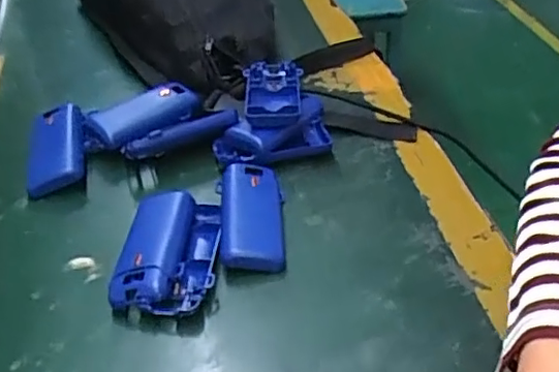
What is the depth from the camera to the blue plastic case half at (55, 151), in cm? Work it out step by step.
Edge pixels: (56, 107), (55, 192)
Actual size across the view ≈ 6.8 cm
Apparent size = √((56 − 55)² + (192 − 107)²) = 85 px
Focal length ≈ 590 px
Depth = focal length × actual size ÷ apparent size = 590 × 6.8 ÷ 85 = 47.2 cm
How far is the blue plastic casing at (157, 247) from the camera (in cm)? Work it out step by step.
Edge pixels: (168, 191), (168, 318)
Actual size across the view ≈ 8.5 cm
Apparent size = 318 − 191 = 127 px
Depth = focal length × actual size ÷ apparent size = 590 × 8.5 ÷ 127 = 39.5 cm
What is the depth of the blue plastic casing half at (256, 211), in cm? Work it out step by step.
Edge pixels: (252, 164), (251, 270)
Actual size across the view ≈ 7.6 cm
Apparent size = √((252 − 251)² + (270 − 164)²) = 106 px
Depth = focal length × actual size ÷ apparent size = 590 × 7.6 ÷ 106 = 42.3 cm
